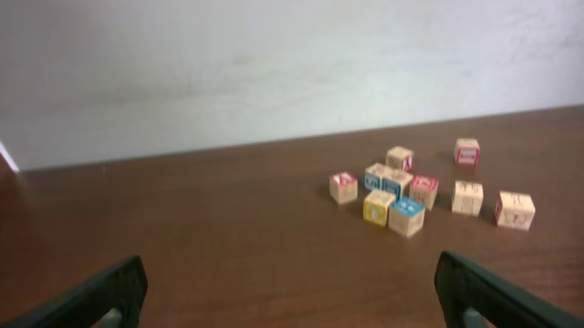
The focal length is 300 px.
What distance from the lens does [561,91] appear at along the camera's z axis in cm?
64.3

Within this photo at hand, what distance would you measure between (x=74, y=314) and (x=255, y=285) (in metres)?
0.265

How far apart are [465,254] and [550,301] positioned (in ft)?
0.248

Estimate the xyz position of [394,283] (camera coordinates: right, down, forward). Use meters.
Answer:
(0.103, 0.121, 0.299)

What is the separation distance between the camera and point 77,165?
62.8cm

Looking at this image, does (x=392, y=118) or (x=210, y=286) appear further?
(x=392, y=118)

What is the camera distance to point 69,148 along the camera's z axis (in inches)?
24.62

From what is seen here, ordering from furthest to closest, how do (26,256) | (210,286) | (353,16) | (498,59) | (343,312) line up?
(498,59) > (353,16) > (26,256) > (210,286) > (343,312)

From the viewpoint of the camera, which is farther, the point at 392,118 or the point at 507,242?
the point at 392,118

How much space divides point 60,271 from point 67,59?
0.406m

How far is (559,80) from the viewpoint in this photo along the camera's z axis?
0.630m

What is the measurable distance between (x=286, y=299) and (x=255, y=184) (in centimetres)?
22.9

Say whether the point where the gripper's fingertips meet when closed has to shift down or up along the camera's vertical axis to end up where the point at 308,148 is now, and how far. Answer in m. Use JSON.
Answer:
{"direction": "up", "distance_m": 0.067}

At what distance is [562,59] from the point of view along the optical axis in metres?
0.608

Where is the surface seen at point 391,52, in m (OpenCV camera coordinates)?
(0.193, -0.221, 0.580)

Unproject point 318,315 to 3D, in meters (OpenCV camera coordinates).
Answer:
(0.024, 0.142, 0.275)

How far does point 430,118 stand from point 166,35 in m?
0.564

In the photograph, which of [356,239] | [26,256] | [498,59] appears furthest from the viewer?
[498,59]

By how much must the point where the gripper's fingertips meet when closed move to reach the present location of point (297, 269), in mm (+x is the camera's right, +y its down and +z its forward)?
(7, 82, 231)

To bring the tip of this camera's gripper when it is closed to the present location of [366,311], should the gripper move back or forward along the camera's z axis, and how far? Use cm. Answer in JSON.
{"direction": "forward", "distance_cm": 18.0}

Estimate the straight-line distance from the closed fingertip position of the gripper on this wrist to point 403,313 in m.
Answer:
0.227

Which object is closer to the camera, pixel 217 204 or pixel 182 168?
pixel 217 204

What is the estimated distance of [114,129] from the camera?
61.4 centimetres

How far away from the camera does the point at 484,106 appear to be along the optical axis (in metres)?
0.647

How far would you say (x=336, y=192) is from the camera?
1.378 feet

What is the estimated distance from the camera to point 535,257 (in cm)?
31.1

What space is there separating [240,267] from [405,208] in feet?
0.676
